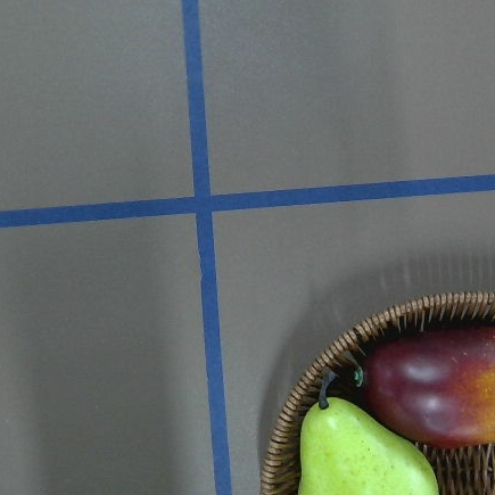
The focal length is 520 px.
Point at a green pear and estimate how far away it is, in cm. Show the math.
Position in the image: (361, 475)
Edges: (299, 453), (421, 453)
Apparent size = 421 - 299 = 122 px
Actual size ≈ 6.4 cm
Distance from the camera = focal length · actual size / apparent size = 520 · 6.4 / 122 = 27.3 cm
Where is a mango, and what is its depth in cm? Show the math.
Position in the image: (468, 384)
Edges: (462, 329), (478, 444)
Apparent size = √((478 - 462)² + (444 - 329)²) = 116 px
Actual size ≈ 6.0 cm
Distance from the camera = focal length · actual size / apparent size = 520 · 6.0 / 116 = 26.9 cm
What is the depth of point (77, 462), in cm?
33.2
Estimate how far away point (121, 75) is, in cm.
32.6
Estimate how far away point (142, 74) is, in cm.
32.6
